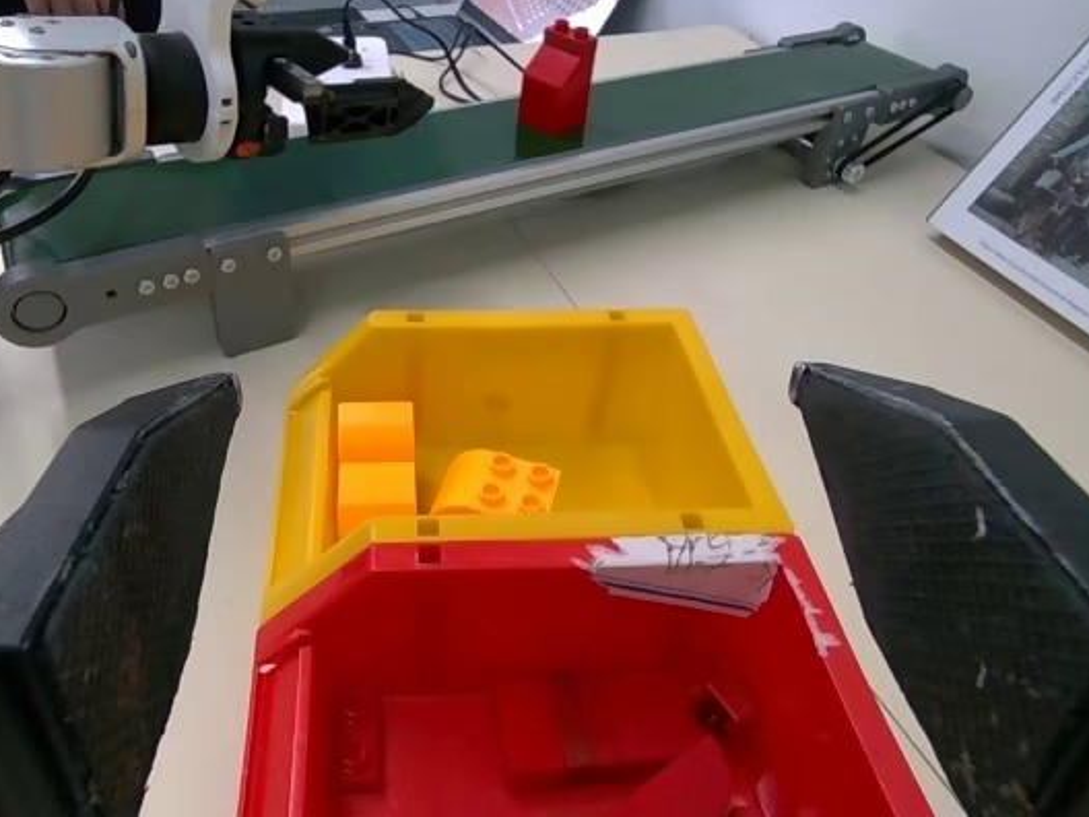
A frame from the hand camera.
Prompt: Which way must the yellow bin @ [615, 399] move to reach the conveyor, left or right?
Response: left

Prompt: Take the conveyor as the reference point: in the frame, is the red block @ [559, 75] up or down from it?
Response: up

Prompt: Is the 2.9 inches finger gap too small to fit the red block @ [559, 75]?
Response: no

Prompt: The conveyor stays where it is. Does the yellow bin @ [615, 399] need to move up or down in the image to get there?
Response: up

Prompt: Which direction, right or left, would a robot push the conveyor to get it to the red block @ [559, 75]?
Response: right

